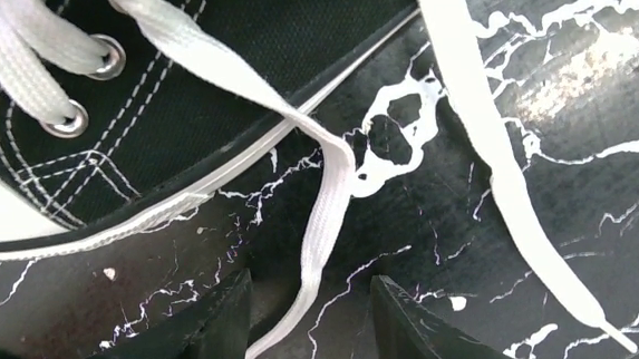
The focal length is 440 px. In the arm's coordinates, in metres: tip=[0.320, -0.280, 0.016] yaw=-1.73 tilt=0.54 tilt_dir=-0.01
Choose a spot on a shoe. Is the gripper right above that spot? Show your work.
Shoe: at (86, 173)
Going straight down, the gripper lands at: (314, 278)
Error right in the image ≈ -0.053 m
Error up in the image ≈ 0.043 m
Image right, in the arm's axes = (cos(yaw), sin(yaw)) = (cos(-1.73), sin(-1.73)) = (-0.159, -0.987)
Image up, in the arm's axes = (-sin(yaw), cos(yaw)) = (0.987, -0.159)
Move = error right × image right + error up × image up = -0.053 × (-0.159, -0.987) + 0.043 × (0.987, -0.159) = (0.051, 0.045) m
Goal = tip + move = (0.320, -0.280) + (0.051, 0.045) = (0.371, -0.235) m
Length of the move = √(0.051² + 0.045²) = 0.068 m
Lined up (within 0.02 m)? 0.068 ≥ 0.02, so no
